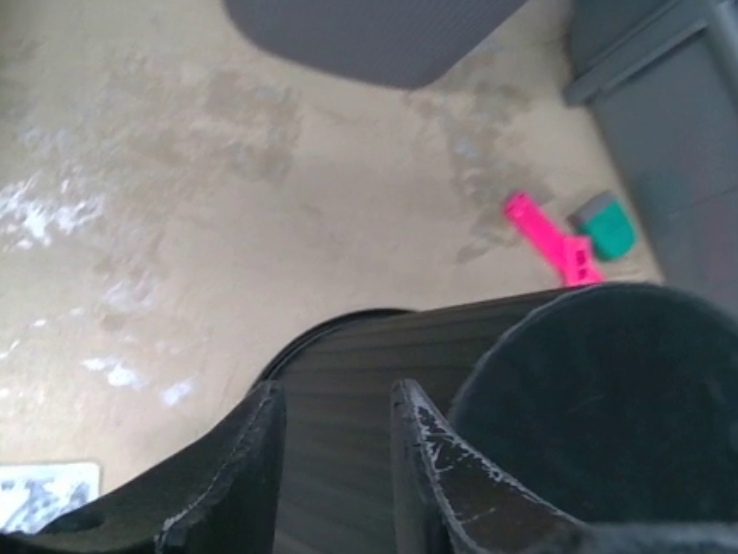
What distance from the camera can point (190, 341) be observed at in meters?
0.451

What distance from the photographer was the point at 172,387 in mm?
442

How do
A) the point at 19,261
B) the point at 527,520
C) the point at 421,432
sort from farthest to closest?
1. the point at 19,261
2. the point at 421,432
3. the point at 527,520

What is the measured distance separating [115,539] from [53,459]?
0.397 metres

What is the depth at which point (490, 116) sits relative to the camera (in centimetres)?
56.5

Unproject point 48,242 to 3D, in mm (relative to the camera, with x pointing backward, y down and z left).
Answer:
(-433, -22, 209)

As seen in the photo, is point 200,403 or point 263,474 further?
point 200,403

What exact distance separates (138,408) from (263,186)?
0.177m

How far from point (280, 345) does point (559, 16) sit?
0.402 metres

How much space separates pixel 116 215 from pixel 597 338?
338 millimetres

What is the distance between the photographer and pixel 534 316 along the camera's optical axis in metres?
0.220

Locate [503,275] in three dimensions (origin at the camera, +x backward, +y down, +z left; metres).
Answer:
(-0.541, -0.001, -0.110)

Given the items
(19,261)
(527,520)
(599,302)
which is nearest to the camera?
(527,520)

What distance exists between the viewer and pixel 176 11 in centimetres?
49.2

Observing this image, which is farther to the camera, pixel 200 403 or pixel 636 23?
pixel 636 23

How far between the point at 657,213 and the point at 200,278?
1.263ft

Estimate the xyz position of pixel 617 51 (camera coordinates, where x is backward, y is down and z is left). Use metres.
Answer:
(-0.526, -0.180, -0.199)

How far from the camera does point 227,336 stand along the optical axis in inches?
18.09

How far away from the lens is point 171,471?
0.304 feet

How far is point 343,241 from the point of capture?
1.643 feet

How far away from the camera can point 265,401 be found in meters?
0.128

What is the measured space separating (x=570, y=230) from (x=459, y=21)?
0.217 m

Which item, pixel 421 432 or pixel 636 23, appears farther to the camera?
pixel 636 23
